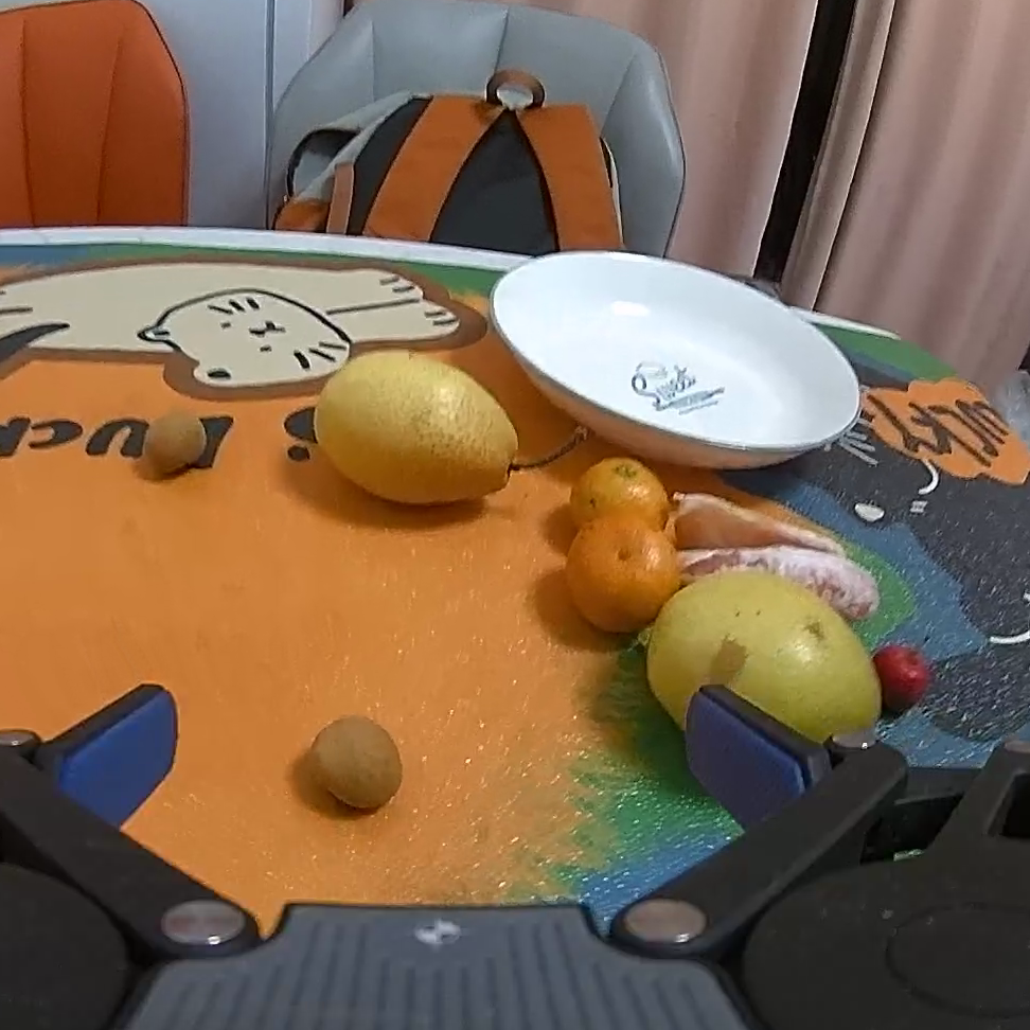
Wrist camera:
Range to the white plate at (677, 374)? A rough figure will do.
roughly 43 centimeters
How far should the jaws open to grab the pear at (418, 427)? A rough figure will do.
roughly 8 centimeters
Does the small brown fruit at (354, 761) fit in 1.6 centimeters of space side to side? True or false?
false
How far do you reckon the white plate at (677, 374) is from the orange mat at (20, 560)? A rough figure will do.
roughly 35 centimeters
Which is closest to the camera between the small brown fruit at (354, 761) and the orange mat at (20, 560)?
the small brown fruit
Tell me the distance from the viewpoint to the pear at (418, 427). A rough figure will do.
roughly 30 centimeters
